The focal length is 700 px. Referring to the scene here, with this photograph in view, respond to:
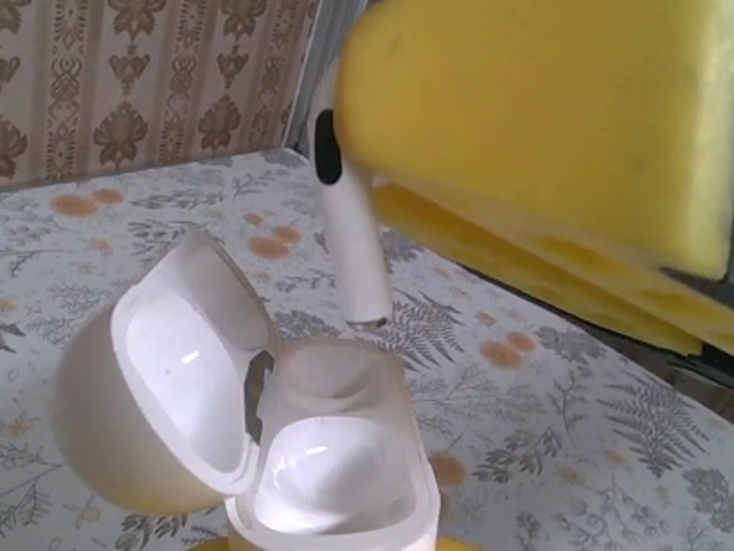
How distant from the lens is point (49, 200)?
2.036 feet

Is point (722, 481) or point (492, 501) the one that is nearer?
point (492, 501)

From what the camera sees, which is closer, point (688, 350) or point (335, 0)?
point (688, 350)

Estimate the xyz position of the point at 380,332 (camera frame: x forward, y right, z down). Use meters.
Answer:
(0.609, 0.011, 0.050)

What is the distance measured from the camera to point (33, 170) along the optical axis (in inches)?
26.29

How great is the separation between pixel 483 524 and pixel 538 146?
0.433 meters

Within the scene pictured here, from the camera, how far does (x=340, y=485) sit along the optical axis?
71 millimetres

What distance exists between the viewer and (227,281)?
0.318 ft

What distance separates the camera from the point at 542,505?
1.606 feet

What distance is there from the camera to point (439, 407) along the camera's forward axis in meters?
0.548

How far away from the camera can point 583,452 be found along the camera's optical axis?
557 millimetres

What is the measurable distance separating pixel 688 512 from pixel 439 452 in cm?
20.0

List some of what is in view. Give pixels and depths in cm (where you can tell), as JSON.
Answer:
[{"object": "charging case", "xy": [328, 510], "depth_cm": 6.7}, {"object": "earbud", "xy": [351, 240], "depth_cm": 7.7}, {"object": "lid", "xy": [157, 377]}]

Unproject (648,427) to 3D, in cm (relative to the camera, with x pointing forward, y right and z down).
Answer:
(61.7, 24.3, 13.3)

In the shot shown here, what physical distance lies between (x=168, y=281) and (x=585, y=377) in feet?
2.049

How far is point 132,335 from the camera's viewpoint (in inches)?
2.49

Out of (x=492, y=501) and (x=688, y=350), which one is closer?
(x=688, y=350)

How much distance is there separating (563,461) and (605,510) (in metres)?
0.048
